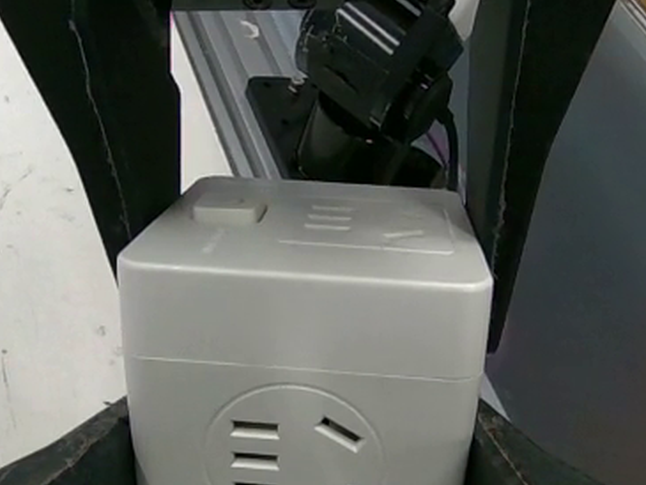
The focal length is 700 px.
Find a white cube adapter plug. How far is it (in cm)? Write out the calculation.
Location: (305, 317)
Opposite edges: (126, 362), (479, 387)
Span in the image = √((479 - 126)² + (387 - 362)²) = 354 px
Physical span ≈ 5.7 cm
Distance from the camera = focal length · physical span / span in the image = 700 · 5.7 / 354 = 11.3 cm
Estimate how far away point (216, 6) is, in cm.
15.2
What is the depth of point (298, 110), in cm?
50.9
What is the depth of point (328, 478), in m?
0.117
